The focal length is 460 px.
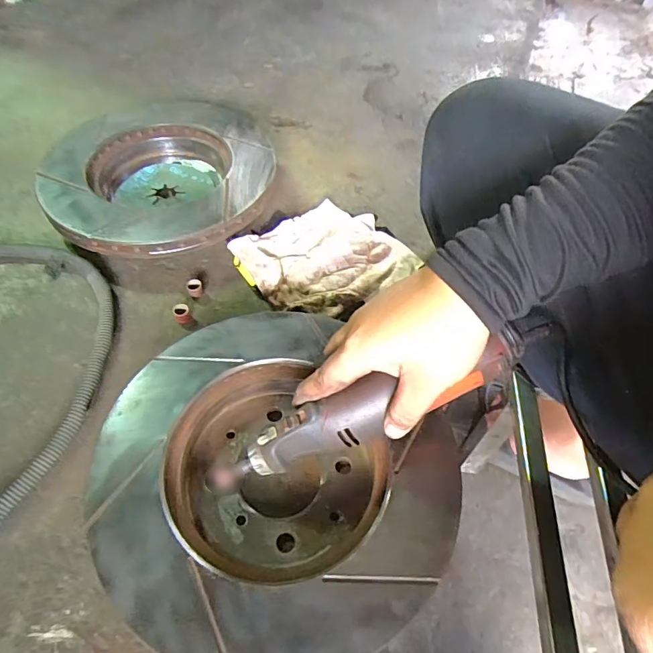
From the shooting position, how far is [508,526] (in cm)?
57.2

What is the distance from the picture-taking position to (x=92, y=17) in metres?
0.816

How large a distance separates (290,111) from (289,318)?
0.408 m

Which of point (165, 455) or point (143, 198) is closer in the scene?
point (165, 455)

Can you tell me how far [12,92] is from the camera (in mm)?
681

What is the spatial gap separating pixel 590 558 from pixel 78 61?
1006 millimetres

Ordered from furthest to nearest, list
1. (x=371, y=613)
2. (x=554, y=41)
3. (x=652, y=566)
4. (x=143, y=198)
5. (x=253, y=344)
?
(x=554, y=41) > (x=143, y=198) > (x=253, y=344) > (x=371, y=613) > (x=652, y=566)

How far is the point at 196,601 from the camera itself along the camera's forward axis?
0.898 feet

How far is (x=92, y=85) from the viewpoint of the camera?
2.269ft

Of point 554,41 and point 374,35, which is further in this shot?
point 554,41

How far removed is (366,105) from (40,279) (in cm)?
51.0

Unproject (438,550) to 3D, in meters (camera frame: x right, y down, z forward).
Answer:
(0.072, 0.143, 0.296)

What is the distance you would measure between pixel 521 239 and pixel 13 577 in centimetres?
39.2

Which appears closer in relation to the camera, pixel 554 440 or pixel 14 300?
pixel 14 300

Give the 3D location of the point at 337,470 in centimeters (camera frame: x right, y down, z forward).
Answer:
(0.9, 11.4, 36.7)

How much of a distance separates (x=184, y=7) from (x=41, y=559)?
37.34 inches

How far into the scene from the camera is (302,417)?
1.028 feet

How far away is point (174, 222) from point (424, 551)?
0.373m

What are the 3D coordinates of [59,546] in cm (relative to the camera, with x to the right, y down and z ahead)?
(-18.9, 15.6, 32.8)

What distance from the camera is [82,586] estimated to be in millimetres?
314

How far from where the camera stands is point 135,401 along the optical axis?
1.134ft

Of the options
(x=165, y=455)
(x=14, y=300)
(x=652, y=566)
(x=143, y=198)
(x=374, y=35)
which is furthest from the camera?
(x=374, y=35)

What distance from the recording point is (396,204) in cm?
56.7
